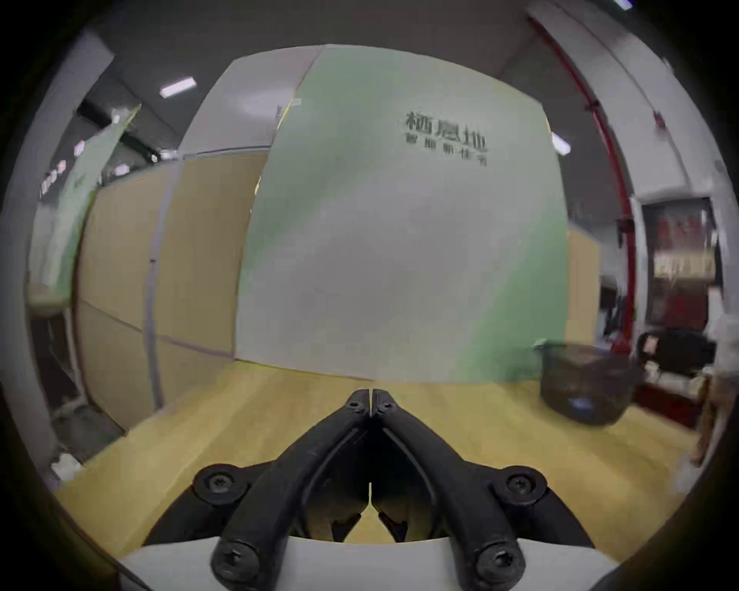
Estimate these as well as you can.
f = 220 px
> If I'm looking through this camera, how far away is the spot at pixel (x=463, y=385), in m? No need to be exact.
0.54 metres
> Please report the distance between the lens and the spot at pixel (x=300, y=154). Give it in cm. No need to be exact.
53 centimetres
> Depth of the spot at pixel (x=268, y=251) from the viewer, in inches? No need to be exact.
21 inches
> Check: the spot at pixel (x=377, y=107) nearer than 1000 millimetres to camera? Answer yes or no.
Yes
